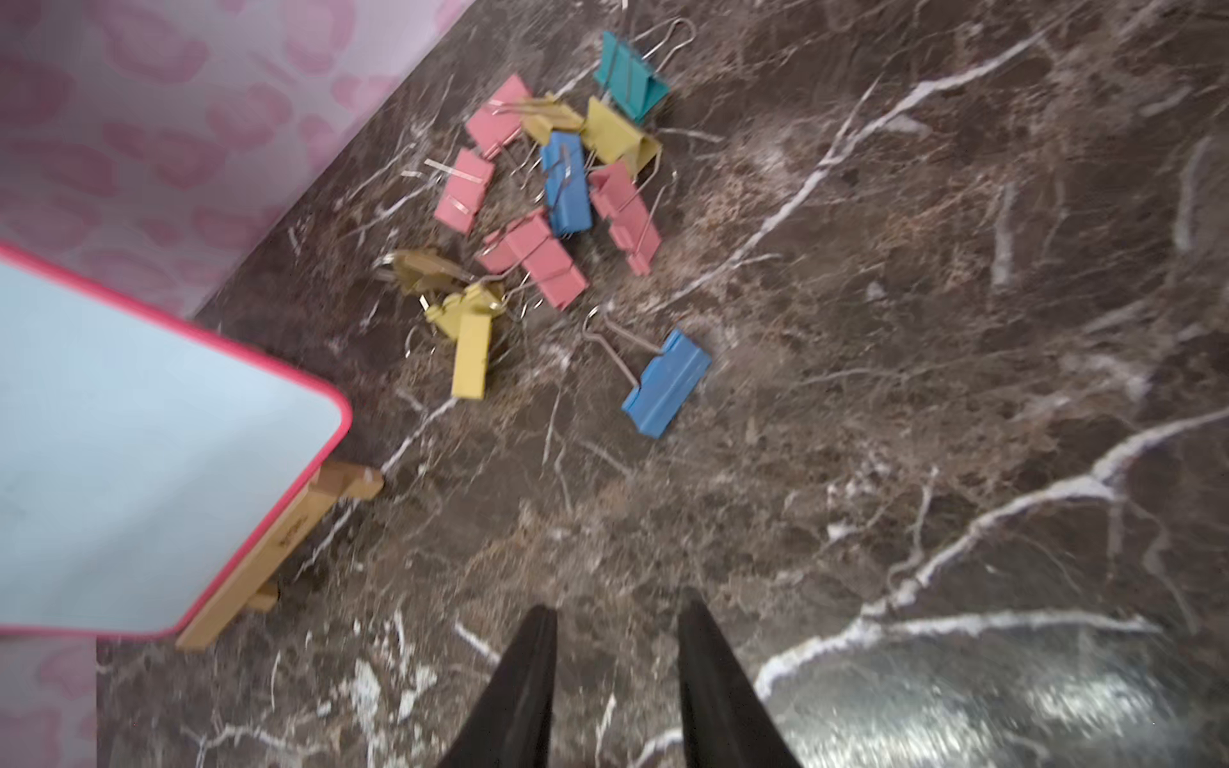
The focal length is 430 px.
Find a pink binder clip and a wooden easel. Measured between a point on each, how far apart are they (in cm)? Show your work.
Pink binder clip: pixel (493, 126), depth: about 31.2 cm
Wooden easel: pixel (343, 481), depth: about 31.4 cm
Difference across the image: about 26.5 cm
Depth difference = 31.4 - 31.2 = 0.2 cm
Straight-line distance = sqrt(difference across the image^2 + depth difference^2) = sqrt(26.5^2 + 0.2^2) = 26.5 cm
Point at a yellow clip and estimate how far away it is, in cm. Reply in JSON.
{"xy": [612, 137], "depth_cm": 26.3}
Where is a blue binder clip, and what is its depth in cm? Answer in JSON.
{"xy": [680, 363], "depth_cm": 22.9}
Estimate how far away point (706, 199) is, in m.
0.245
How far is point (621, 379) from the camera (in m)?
0.255
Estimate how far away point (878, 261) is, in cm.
20.3
